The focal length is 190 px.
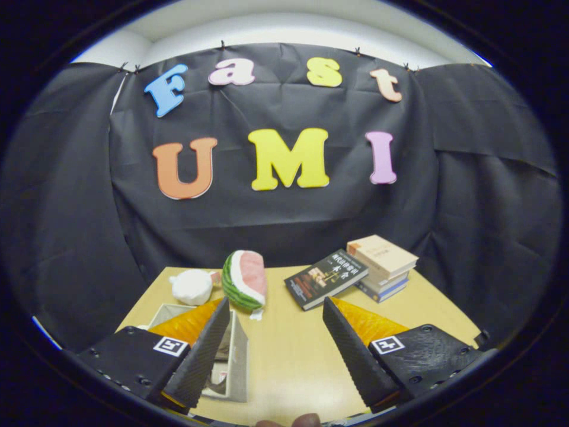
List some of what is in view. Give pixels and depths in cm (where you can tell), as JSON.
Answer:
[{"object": "pale wooden table", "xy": [287, 356], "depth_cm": 34.3}, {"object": "plush watermelon slice", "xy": [247, 280], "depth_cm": 53.9}, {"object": "dark-covered book", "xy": [326, 277], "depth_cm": 59.3}, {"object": "white plush toy", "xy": [191, 286], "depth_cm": 51.6}, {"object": "storage box", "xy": [239, 362]}]

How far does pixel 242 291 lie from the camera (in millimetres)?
504

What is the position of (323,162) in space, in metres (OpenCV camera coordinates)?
(0.176, -0.267, 0.827)

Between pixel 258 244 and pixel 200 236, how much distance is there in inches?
11.34

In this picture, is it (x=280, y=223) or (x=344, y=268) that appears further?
(x=280, y=223)

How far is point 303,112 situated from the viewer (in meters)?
0.761

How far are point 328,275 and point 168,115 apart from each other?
1.114 metres

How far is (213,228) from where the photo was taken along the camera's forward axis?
0.854 meters

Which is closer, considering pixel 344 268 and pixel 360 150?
pixel 344 268

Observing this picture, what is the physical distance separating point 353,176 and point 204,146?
2.352 feet

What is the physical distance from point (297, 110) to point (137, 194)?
921 millimetres

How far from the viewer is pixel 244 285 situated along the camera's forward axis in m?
0.521

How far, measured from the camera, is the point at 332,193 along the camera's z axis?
859 millimetres

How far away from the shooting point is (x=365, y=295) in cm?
57.2

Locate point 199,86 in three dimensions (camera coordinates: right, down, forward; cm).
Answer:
(-43.0, -74.7, 68.5)

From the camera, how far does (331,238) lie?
91.2 cm

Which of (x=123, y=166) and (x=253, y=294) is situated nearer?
(x=253, y=294)

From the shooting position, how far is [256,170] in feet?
2.692
